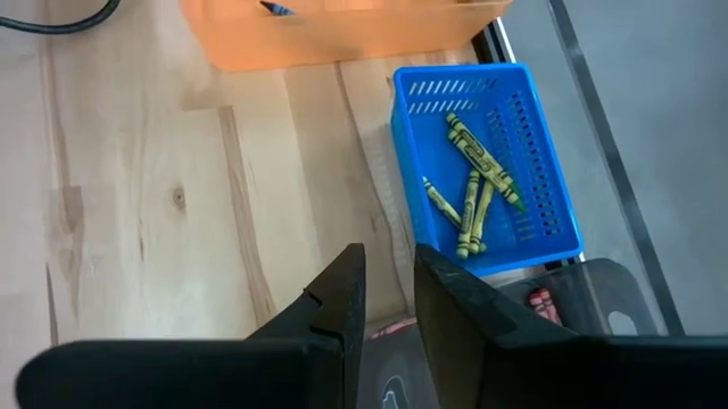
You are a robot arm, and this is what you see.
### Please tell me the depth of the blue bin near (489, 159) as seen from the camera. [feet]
Approx. 1.0 ft

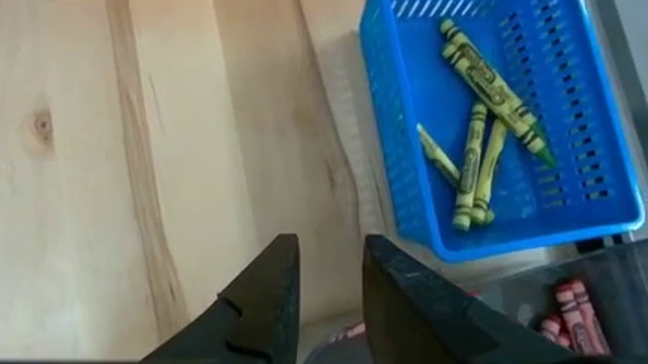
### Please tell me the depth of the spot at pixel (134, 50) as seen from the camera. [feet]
Approx. 0.8 ft

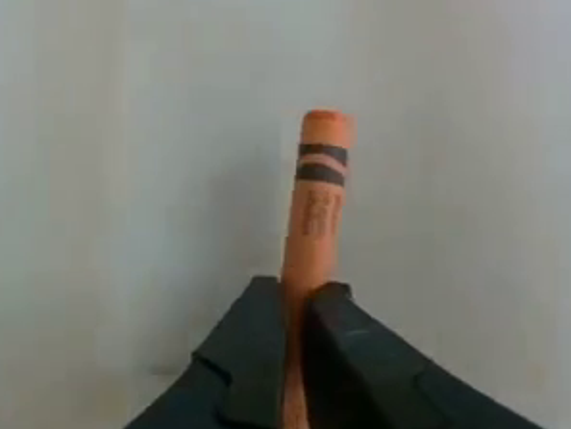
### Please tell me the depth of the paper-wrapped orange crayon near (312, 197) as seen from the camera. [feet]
Approx. 0.3 ft

